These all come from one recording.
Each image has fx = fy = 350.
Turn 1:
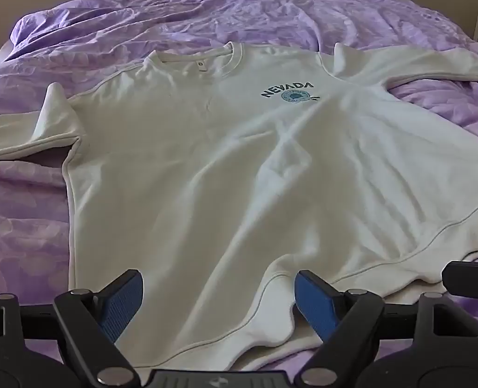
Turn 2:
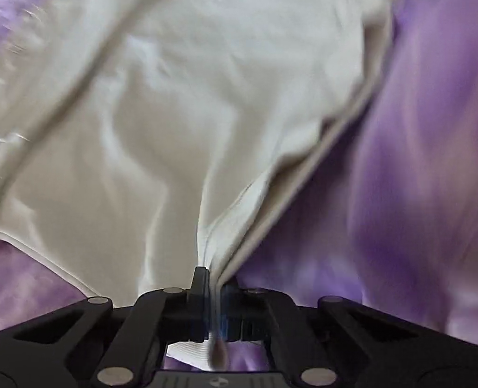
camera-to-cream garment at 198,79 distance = 28.3cm.
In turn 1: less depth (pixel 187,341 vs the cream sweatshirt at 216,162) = Pixel 187,341.
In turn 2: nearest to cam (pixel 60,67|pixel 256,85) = Pixel 256,85.
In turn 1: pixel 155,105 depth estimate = 52.7cm.
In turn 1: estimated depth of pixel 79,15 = 82.4cm.
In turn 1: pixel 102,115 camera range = 50.2cm.
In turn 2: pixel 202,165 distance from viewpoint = 25.1cm.
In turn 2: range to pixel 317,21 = 29.0cm.
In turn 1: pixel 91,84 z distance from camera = 57.4cm.
